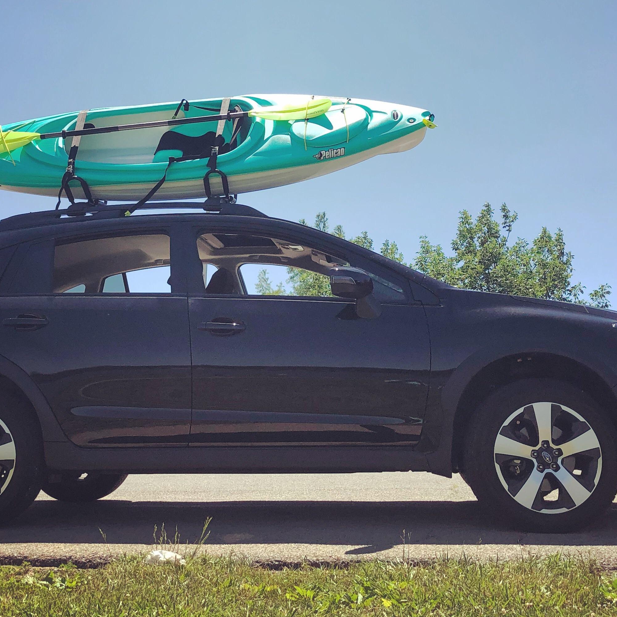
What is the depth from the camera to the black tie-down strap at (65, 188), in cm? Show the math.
Edge pixels: (67, 169), (95, 203)
Physical size across the view ≈ 34.7 cm
Size in pixels = √((95 − 67)² + (203 − 169)²) = 44 px
Focal length ≈ 830 px
Distance = focal length × physical size / size in pixels = 830 × 34.7 / 44 = 654.6 cm
